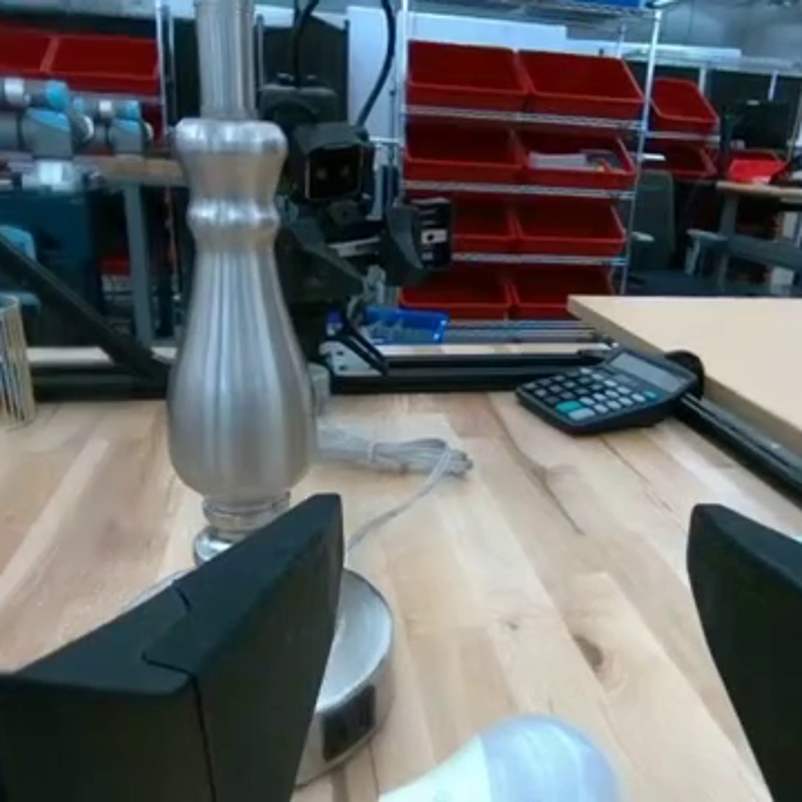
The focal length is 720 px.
Pulling the bulb at column 531, row 760 to centre it in the picture: is the trailing edge its right or left side? -> Right
If someone accidentally deleted half the image and the part of the silver stand at column 239, row 388 vanished, which half went, right or left? -> Left
To move the bulb at column 531, row 760 to the centre of the picture, should it be slid right or left? -> Left
Which side edge of the image is the silver stand at column 239, row 388 not close to, right or left? -> Right
